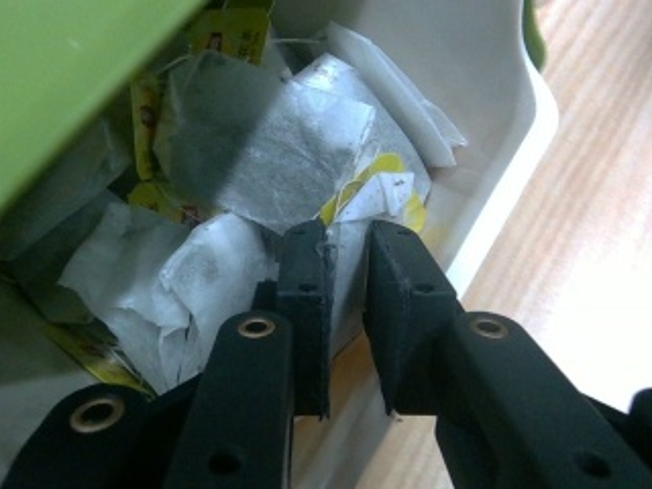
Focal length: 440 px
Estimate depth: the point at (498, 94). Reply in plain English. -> 12.6 centimeters or so.
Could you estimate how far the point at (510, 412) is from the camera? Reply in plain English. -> That's 5.6 centimeters.
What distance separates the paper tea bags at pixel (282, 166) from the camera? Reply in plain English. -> I'd estimate 11.4 centimeters.
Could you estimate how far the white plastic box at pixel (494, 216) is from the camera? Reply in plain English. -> I'd say 10.8 centimeters.
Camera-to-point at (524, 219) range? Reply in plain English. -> 17.7 centimeters.
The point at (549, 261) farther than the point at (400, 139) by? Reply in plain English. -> 4.2 centimeters.
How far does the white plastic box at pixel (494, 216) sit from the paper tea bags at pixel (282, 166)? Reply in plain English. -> 5.4 centimeters
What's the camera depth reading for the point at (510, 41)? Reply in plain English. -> 11.4 centimeters or so.
